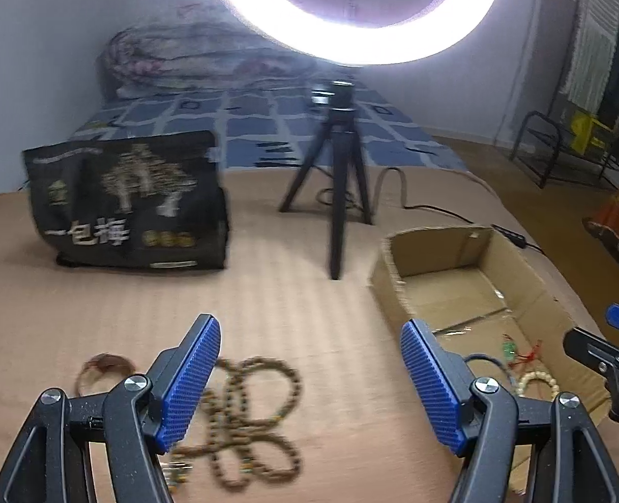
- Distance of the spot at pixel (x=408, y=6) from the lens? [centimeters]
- Around 20.3cm.
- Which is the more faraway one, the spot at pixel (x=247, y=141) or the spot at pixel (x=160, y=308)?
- The spot at pixel (x=247, y=141) is the more distant one.
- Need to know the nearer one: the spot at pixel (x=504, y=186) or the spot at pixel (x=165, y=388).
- The spot at pixel (x=165, y=388) is the nearer one.
